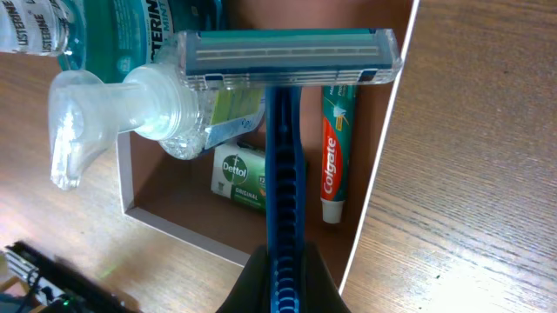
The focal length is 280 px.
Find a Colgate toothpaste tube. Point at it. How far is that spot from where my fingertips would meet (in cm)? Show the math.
Where the fingertips would meet: at (275, 259), depth ≈ 9.5 cm
Colgate toothpaste tube: at (339, 95), depth ≈ 21.8 cm
Forward = object depth − fingertip depth = 21.8 − 9.5 = 12.3 cm
Right of the fingertips ≈ 4.9 cm
Down from the fingertips ≈ -8.1 cm
Straight-line distance = √(forward² + right² + down²) = √(12.3² + 4.9² + (-8.1)²) = 15.5 cm
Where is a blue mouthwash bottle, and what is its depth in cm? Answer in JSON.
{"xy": [103, 35], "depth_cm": 15.2}
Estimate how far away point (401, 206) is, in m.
0.24
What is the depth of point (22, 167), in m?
0.47
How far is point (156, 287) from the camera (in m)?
0.41
